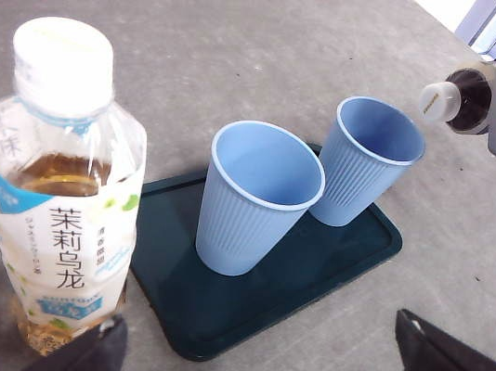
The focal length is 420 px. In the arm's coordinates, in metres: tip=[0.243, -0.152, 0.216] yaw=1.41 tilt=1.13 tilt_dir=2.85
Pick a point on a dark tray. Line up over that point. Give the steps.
Dark tray: at (209, 311)
Where the gripper would land: below the image
Offset right in the image ≈ 0.007 m
Offset up in the image ≈ 0.111 m
Image right, in the arm's axes = (cos(yaw), sin(yaw)) = (cos(1.41), sin(1.41)) = (0.160, 0.987)
Image up, in the arm's axes = (-sin(yaw), cos(yaw)) = (-0.987, 0.160)
Move = offset right * image right + offset up * image up = 0.007 * (0.160, 0.987) + 0.111 * (-0.987, 0.160) = (-0.108, 0.025) m
Target = tip + move = (0.243, -0.152) + (-0.108, 0.025) = (0.135, -0.127) m
Length of the move = sqrt((-0.108)^2 + 0.025^2) = 0.111 m
Lined up before moving (within 0.02 m)? 0.111 >= 0.02, so no
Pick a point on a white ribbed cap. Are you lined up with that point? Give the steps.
White ribbed cap: at (64, 57)
Where the gripper would land: below the image
Offset right in the image ≈ -0.075 m
Offset up in the image ≈ 0.067 m
Image right, in the arm's axes = (cos(yaw), sin(yaw)) = (cos(1.41), sin(1.41)) = (0.160, 0.987)
Image up, in the arm's axes = (-sin(yaw), cos(yaw)) = (-0.987, 0.160)
Move = offset right * image right + offset up * image up = -0.075 * (0.160, 0.987) + 0.067 * (-0.987, 0.160) = (-0.078, -0.063) m
Target = tip + move = (0.243, -0.152) + (-0.078, -0.063) = (0.165, -0.215) m
Length of the move = sqrt((-0.078)^2 + (-0.063)^2) = 0.100 m
Lined up (within 0.02 m)? 0.100 >= 0.02, so no
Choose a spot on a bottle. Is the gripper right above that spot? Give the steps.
Bottle: at (60, 152)
Where the gripper would land: below the image
Offset right in the image ≈ -0.075 m
Offset up in the image ≈ 0.059 m
Image right, in the arm's axes = (cos(yaw), sin(yaw)) = (cos(1.41), sin(1.41)) = (0.160, 0.987)
Image up, in the arm's axes = (-sin(yaw), cos(yaw)) = (-0.987, 0.160)
Move = offset right * image right + offset up * image up = -0.075 * (0.160, 0.987) + 0.059 * (-0.987, 0.160) = (-0.070, -0.065) m
Target = tip + move = (0.243, -0.152) + (-0.070, -0.065) = (0.173, -0.217) m
Length of the move = sqrt((-0.070)^2 + (-0.065)^2) = 0.096 m
Lined up (within 0.02 m)? 0.096 >= 0.02, so no
